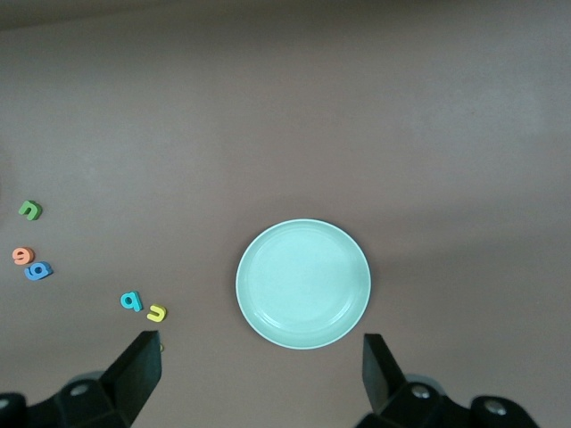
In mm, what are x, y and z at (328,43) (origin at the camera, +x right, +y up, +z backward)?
(59, 248, -494)

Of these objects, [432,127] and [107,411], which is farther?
[432,127]

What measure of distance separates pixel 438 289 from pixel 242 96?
1.370 feet

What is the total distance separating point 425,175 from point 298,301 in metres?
0.27

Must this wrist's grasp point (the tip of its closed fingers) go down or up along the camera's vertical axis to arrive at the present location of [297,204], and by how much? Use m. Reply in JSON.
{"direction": "up", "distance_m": 0.076}

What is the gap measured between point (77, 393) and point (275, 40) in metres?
0.50

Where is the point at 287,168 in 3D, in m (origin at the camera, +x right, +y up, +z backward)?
(0.000, 0.069, -0.513)

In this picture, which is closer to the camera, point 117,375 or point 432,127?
point 117,375

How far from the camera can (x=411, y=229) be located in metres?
0.53

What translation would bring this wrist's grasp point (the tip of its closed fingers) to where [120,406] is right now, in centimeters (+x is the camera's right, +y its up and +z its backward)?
(-4.5, -0.4, 4.9)

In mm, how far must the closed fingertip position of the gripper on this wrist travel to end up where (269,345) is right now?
407

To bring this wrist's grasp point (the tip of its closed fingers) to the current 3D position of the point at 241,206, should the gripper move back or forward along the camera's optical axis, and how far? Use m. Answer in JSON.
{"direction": "forward", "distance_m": 0.355}

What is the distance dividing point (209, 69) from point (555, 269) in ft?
2.00

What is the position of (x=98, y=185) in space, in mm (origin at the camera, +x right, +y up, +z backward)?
(-283, 46, -513)

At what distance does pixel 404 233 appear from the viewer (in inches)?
20.68

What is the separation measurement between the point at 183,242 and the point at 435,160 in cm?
39.9

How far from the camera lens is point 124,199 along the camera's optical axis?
1.692ft

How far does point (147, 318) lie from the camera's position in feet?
1.76

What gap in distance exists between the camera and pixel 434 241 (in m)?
0.53

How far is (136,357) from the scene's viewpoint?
12.6 centimetres

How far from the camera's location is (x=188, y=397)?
55.2 cm

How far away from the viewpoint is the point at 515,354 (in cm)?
54.7

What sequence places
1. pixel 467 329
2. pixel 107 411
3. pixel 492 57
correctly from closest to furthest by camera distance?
1. pixel 107 411
2. pixel 492 57
3. pixel 467 329

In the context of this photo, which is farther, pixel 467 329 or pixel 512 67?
pixel 467 329

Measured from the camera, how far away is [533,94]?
50.5 cm

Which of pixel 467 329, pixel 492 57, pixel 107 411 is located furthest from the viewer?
pixel 467 329

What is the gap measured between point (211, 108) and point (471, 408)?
48.5 centimetres
